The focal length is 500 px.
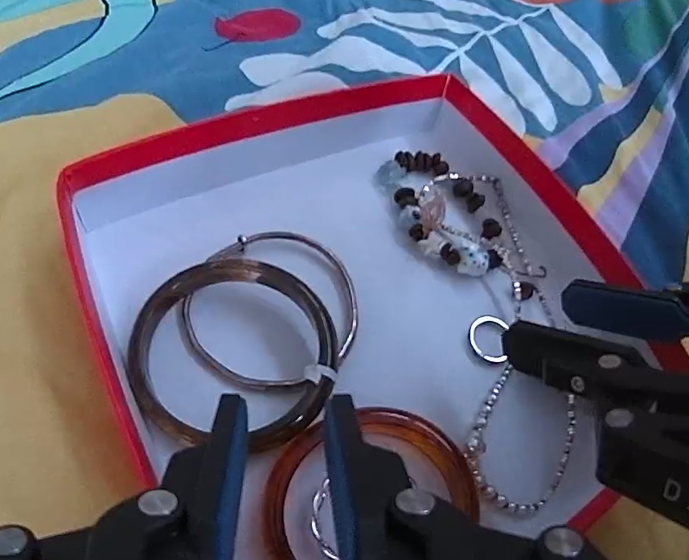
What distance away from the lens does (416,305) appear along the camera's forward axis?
208 mm

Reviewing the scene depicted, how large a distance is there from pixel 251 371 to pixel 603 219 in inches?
8.11

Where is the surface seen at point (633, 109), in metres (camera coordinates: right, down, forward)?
(0.227, -0.129, 0.320)

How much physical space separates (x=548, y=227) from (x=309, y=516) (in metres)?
0.170

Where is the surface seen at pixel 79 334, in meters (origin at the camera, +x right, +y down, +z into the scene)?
(-0.103, 0.022, 0.173)

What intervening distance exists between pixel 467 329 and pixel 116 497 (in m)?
0.153

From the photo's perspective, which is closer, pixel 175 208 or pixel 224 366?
pixel 224 366

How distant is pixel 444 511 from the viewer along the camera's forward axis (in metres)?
0.077

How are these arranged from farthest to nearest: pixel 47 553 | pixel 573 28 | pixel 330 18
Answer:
pixel 573 28 → pixel 330 18 → pixel 47 553

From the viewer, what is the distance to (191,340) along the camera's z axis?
181 mm

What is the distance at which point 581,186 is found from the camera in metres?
0.263

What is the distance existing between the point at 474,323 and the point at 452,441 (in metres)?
0.057

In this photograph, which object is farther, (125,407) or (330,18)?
(330,18)

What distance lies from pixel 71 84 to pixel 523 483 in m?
0.326

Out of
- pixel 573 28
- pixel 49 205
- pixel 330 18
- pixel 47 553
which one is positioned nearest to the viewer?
pixel 47 553

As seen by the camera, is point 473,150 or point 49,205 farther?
point 473,150

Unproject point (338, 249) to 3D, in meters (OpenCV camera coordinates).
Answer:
(-0.002, -0.014, 0.217)

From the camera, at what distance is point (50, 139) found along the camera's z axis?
0.227 m

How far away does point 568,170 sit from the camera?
10.61 inches

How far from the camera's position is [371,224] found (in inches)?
8.94

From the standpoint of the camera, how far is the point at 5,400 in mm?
153

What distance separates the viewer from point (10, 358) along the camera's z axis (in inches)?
6.40

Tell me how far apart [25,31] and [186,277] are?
0.299 metres
